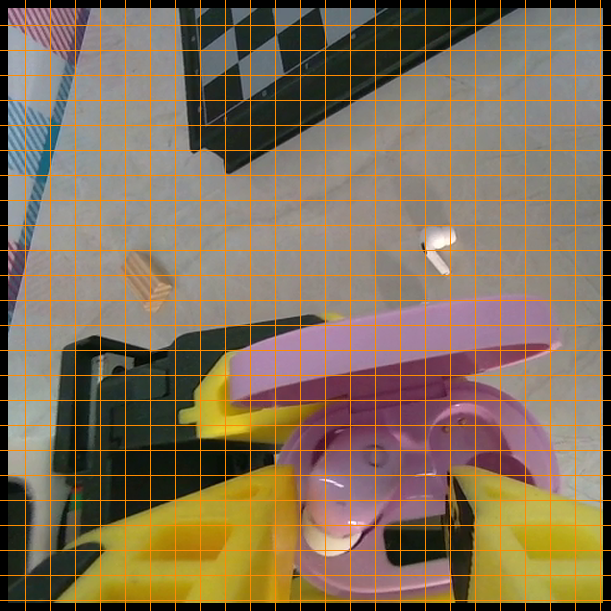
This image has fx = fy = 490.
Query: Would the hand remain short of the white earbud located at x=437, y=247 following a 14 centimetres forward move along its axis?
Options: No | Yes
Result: Yes
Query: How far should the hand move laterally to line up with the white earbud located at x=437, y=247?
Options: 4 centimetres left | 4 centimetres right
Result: 4 centimetres right
